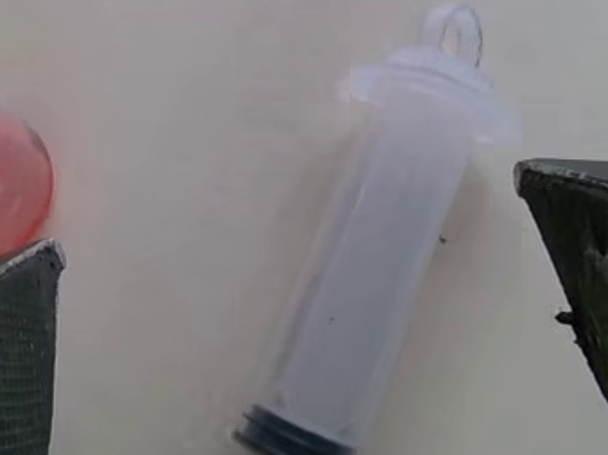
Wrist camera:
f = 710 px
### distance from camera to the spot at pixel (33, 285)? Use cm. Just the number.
9.1

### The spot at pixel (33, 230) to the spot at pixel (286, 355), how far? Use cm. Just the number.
9.9

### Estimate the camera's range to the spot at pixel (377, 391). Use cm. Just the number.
19.8

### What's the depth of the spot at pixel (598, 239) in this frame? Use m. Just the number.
0.085

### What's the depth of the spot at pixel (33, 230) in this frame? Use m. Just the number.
0.233

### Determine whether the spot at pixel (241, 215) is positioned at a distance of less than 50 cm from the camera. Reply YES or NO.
YES.

